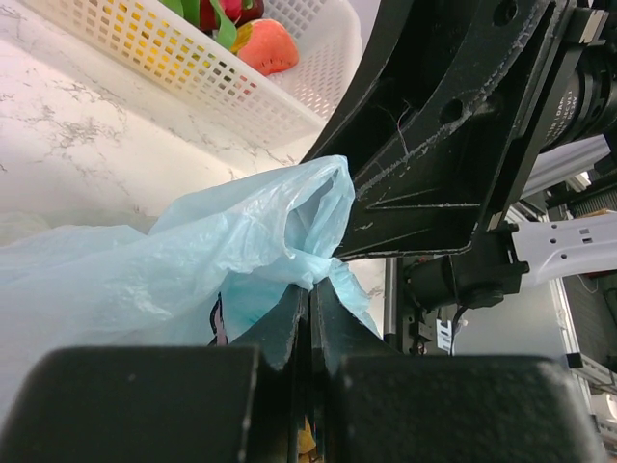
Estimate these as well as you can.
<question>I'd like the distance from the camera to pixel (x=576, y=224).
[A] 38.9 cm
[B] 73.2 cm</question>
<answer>[A] 38.9 cm</answer>
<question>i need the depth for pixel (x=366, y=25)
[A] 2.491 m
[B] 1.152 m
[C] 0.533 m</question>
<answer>[C] 0.533 m</answer>
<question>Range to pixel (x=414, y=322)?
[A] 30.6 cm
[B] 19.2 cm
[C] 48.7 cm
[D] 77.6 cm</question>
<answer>[C] 48.7 cm</answer>
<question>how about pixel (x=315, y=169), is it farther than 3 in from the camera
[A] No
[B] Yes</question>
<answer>[B] Yes</answer>
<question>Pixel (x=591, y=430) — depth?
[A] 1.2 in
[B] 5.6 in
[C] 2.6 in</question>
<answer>[A] 1.2 in</answer>
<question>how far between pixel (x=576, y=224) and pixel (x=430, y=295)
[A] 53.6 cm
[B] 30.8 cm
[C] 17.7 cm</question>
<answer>[C] 17.7 cm</answer>
